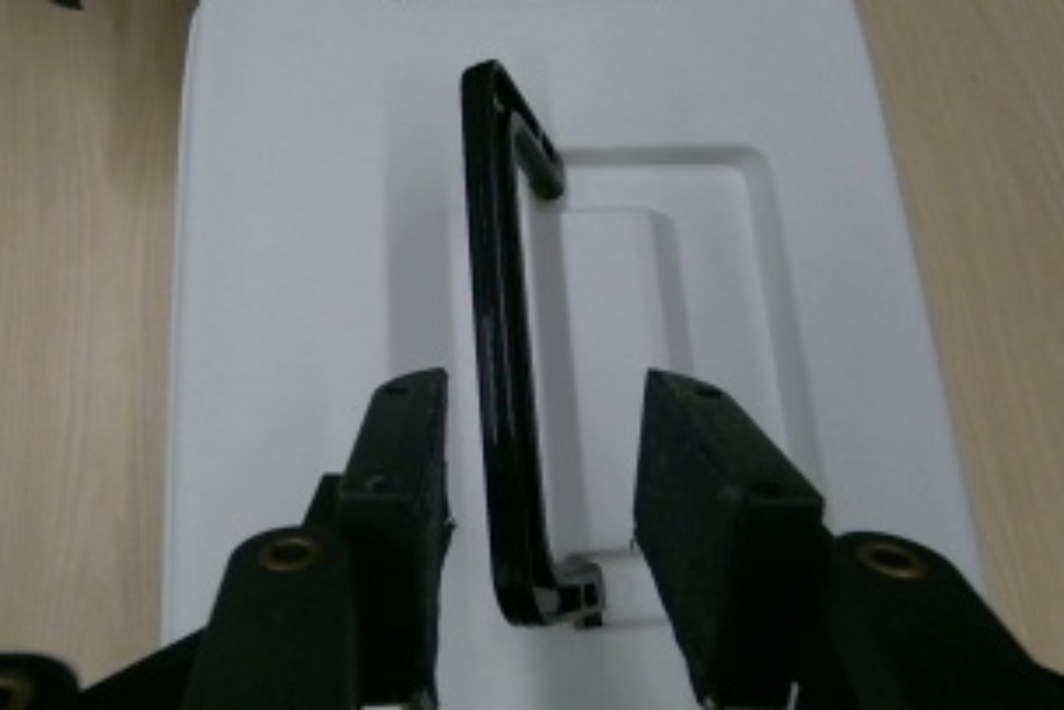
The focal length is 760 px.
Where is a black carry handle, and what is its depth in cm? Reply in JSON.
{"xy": [509, 327], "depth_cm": 13.6}
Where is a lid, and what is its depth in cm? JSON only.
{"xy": [852, 218], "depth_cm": 18.6}
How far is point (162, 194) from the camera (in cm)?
33.4
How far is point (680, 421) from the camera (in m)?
0.089
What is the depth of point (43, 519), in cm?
29.8
